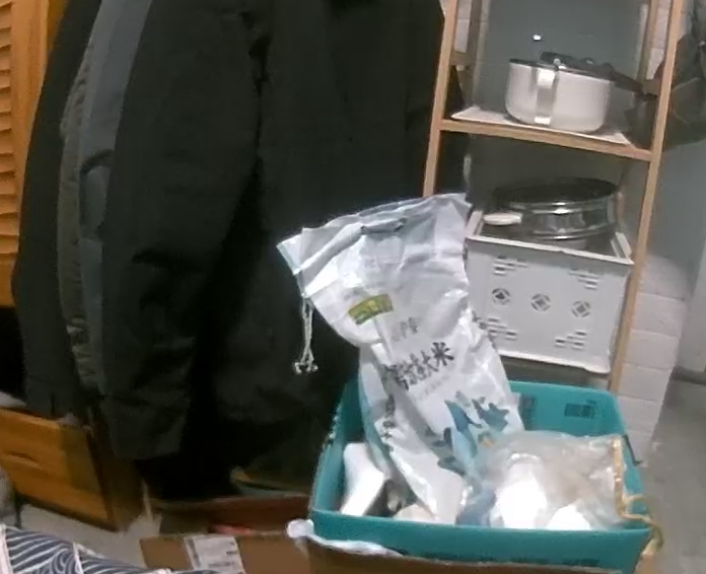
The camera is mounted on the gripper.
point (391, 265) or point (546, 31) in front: point (391, 265)
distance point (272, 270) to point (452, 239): 0.208 meters
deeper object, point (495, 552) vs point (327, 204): point (327, 204)
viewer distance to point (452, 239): 0.715 meters
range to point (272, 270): 0.723 meters
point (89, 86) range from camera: 0.673 meters
